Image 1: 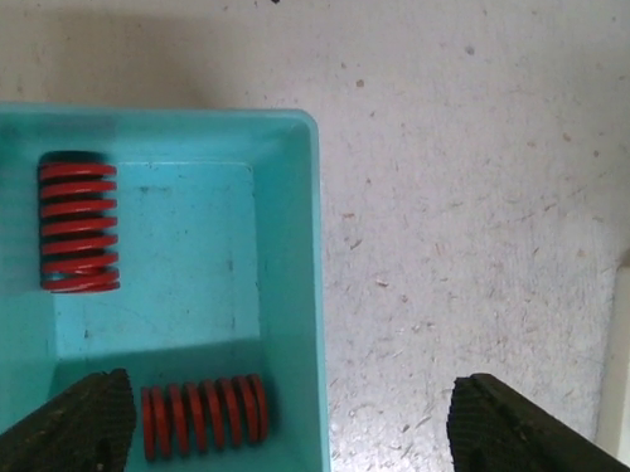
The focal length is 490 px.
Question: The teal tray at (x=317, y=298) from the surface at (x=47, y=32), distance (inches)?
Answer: 6.5 in

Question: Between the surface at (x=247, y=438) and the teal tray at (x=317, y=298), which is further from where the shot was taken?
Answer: The surface at (x=247, y=438)

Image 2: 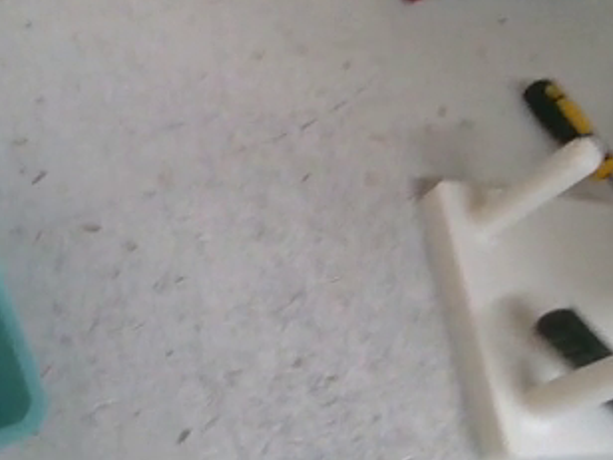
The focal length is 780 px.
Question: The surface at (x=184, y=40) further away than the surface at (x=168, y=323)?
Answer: Yes

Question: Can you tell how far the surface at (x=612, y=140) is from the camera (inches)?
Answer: 18.2 in

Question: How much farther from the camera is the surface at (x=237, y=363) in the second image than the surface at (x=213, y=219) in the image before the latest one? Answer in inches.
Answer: 1.8 in

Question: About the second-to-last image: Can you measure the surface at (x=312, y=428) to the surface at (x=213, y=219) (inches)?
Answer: 4.0 in

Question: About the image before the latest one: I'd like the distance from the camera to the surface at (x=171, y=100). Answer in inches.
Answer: 8.8 in

